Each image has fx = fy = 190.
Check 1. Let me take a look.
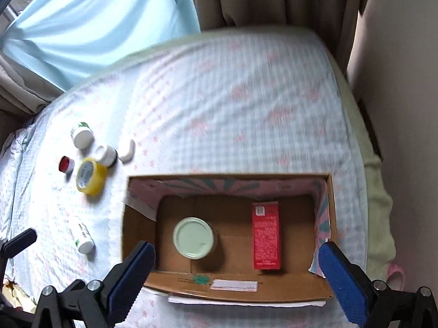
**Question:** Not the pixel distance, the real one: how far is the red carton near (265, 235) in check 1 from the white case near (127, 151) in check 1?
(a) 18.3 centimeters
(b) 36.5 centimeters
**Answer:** (b) 36.5 centimeters

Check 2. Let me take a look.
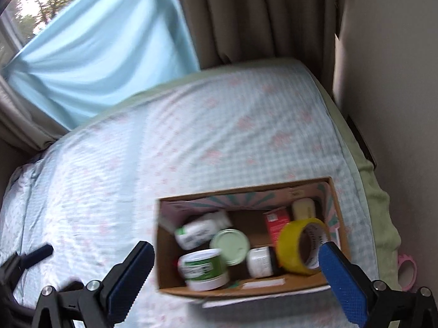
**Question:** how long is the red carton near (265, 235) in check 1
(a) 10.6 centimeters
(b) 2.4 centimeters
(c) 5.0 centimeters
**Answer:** (a) 10.6 centimeters

